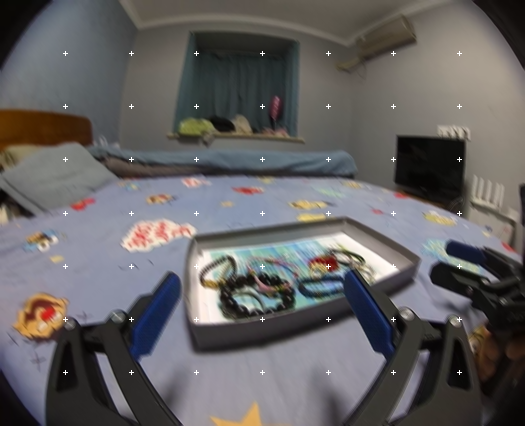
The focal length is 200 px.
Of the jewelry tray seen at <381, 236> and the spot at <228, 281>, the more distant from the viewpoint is the jewelry tray seen at <381, 236>.
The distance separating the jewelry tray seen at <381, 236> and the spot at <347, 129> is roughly 259.2 centimeters.
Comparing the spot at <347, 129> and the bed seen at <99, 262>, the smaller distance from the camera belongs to the bed seen at <99, 262>.
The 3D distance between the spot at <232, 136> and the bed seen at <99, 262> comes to 218.2 centimeters.
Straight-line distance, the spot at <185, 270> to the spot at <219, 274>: 5.8 centimeters.
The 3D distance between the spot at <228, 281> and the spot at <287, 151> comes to 231.6 centimeters.
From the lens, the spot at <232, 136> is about 218.0 centimeters away.
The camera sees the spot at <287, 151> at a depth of 234.7 centimeters.
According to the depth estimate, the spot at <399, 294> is 19.7 centimeters from the camera.
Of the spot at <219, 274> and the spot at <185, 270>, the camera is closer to the spot at <185, 270>.
